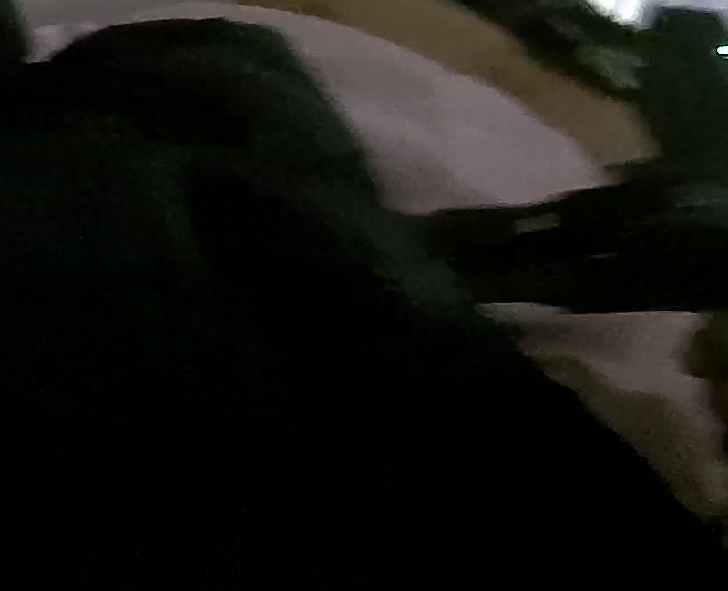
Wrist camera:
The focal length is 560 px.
Looking at this photo, what's the depth of point (x=296, y=147)?
A. 9.2 inches
B. 3.5 inches
C. 15.0 inches
D. 5.7 inches
Answer: A
How far is point (x=507, y=178) from where the picture was taken?
A. 6.1 inches
B. 12.1 inches
Answer: B
Give the depth of point (x=425, y=182) relative to the camera.
A. 18.1 inches
B. 7.6 inches
C. 11.7 inches
Answer: C
what depth is point (x=490, y=102) at
A. 14.6 inches
B. 3.6 inches
C. 9.1 inches
D. 5.7 inches
Answer: A
Along the optical axis, what's the offset from point (x=337, y=58) to point (x=478, y=40)?
A. 4.6 inches
B. 3.2 inches
Answer: B
